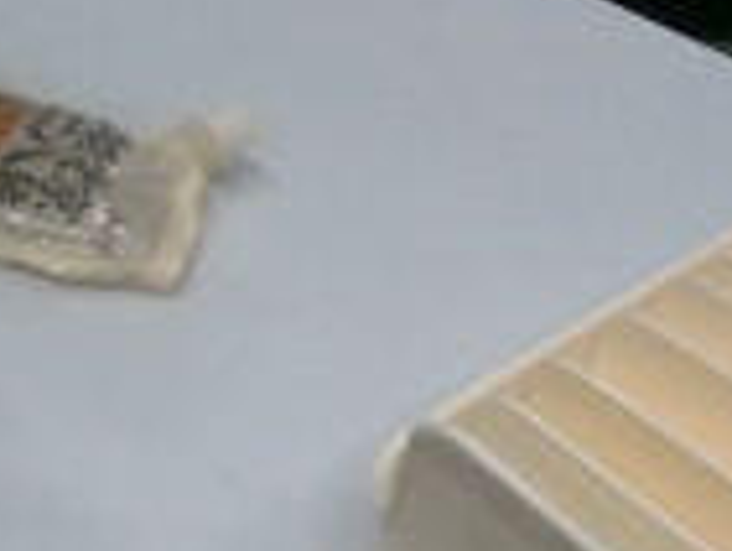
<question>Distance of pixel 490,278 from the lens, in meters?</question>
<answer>0.390 meters</answer>
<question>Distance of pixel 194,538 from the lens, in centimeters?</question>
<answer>28.2 centimeters</answer>
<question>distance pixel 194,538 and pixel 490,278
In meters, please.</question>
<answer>0.151 meters</answer>
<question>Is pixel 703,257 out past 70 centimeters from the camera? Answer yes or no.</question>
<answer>No</answer>
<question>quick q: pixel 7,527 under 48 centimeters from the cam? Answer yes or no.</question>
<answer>Yes</answer>
